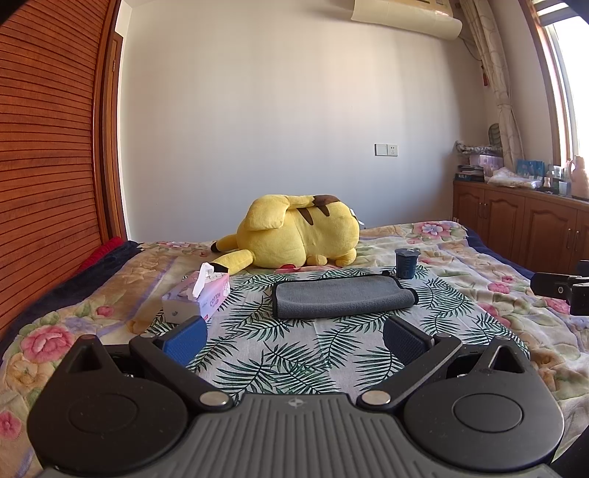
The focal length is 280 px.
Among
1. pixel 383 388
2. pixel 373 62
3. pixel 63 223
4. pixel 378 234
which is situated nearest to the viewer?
pixel 383 388

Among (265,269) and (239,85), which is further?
(239,85)

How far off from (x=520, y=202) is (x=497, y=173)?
33.1 cm

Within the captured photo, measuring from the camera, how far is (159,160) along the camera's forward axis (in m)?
1.649

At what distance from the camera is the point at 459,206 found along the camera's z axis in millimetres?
1777

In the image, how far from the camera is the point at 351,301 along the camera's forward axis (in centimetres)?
51.7

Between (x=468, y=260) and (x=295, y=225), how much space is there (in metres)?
0.594

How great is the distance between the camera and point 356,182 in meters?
1.790

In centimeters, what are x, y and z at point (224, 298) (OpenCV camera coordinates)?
(-15.6, 9.3, 57.2)

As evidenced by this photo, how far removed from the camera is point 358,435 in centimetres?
4.8

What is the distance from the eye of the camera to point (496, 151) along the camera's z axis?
1.483m

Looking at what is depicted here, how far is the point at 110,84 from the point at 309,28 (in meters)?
1.459

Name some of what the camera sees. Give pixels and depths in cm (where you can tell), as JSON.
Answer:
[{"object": "leaf-print cloth", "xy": [295, 352], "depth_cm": 40.2}, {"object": "yellow plush toy", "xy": [299, 236], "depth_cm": 81.5}, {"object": "wooden wardrobe", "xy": [48, 146]}, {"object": "dark blue cup", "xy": [406, 263], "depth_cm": 64.7}, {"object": "grey towel", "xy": [343, 295], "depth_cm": 56.5}, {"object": "tissue box", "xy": [200, 300], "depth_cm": 46.6}]

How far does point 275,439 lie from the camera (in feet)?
0.156

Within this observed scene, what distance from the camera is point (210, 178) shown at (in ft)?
5.654

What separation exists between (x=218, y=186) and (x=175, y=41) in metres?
1.197

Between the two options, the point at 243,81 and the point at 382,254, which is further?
the point at 243,81

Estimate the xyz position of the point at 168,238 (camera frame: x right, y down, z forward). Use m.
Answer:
(-0.931, -0.116, 1.826)
